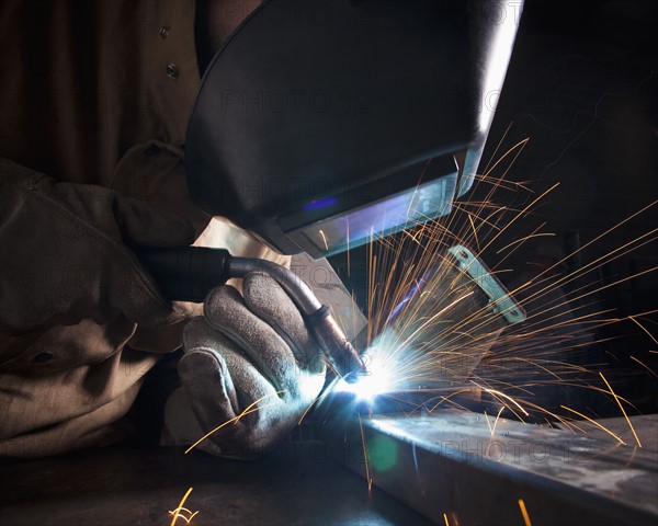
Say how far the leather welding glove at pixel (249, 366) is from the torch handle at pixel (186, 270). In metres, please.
~0.088 metres
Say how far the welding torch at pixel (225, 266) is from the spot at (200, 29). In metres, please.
~0.241 metres
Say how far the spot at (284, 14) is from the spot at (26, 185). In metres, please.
~0.249 metres
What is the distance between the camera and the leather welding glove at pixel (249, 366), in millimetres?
~487 millimetres
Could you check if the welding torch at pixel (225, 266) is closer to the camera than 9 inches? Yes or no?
no
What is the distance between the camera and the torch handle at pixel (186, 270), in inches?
~19.4 inches
